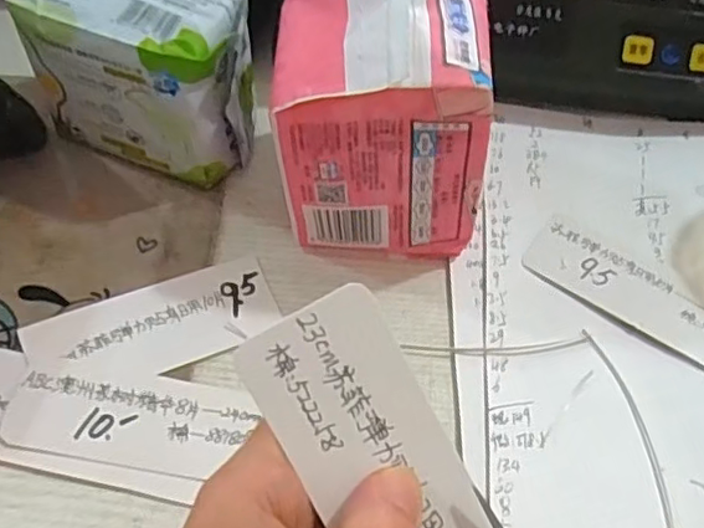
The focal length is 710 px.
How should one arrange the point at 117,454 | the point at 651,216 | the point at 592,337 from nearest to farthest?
the point at 117,454
the point at 592,337
the point at 651,216

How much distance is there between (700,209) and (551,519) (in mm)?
192

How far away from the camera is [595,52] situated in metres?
0.38

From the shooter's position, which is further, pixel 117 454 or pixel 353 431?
pixel 117 454

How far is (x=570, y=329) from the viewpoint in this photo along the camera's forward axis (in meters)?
0.34

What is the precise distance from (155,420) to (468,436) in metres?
0.13

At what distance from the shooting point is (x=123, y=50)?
0.31 m

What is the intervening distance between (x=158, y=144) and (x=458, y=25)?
0.512 feet

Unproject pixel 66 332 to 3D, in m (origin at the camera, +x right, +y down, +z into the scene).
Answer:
(-0.127, 0.030, 0.319)

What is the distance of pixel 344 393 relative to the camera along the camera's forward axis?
19.9 centimetres

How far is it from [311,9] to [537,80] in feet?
0.49

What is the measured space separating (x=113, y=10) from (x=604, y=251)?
0.855 ft

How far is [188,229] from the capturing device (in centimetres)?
35.7

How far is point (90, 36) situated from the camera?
1.010ft

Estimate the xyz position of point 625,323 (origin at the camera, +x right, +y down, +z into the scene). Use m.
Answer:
(0.131, 0.029, 0.338)

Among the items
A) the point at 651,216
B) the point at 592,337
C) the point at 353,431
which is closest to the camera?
the point at 353,431

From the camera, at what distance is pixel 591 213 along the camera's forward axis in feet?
1.24

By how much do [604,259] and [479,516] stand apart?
193mm

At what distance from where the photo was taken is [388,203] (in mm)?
322

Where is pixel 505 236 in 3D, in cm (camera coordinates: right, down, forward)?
(8.0, -1.4, 36.4)

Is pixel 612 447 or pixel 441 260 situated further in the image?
pixel 441 260

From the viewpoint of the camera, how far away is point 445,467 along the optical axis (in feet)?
0.67

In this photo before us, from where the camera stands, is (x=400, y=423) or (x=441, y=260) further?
(x=441, y=260)
